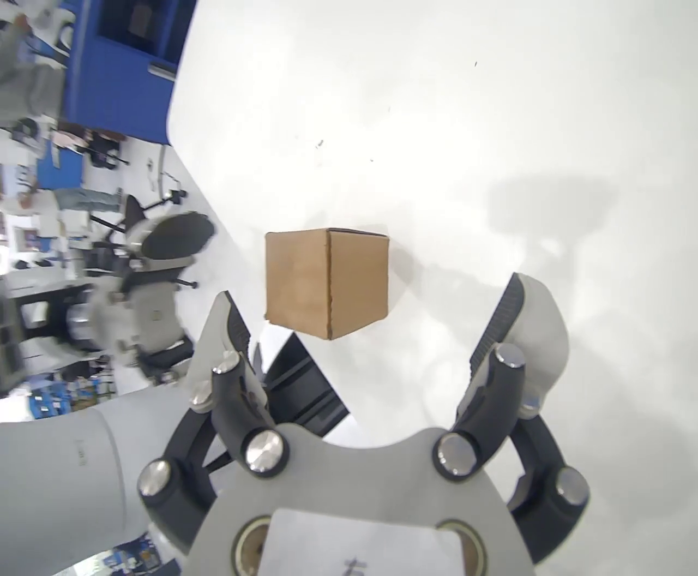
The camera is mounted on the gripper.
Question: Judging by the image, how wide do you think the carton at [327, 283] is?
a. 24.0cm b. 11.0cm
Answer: b

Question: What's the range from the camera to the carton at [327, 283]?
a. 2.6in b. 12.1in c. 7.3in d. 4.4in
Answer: c

